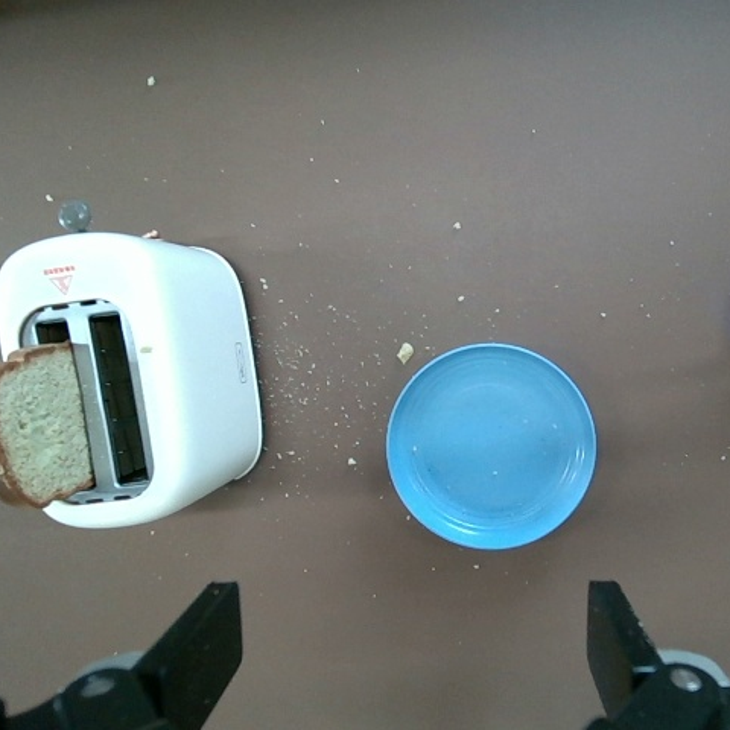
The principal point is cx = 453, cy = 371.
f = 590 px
Prompt: Could you estimate how far the bread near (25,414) is from the gripper's fingertips in each direction? Please give signed x, y, z in cm, where the axes are x right, y down, z forward.
Response: (-27.2, -3.4, 22.1)

Prompt: What is the vector from the point where the gripper's fingertips close together to the toaster? Camera axes: x right, y down, z forward. Unit: cm.
Response: (-20.9, -10.6, 25.9)

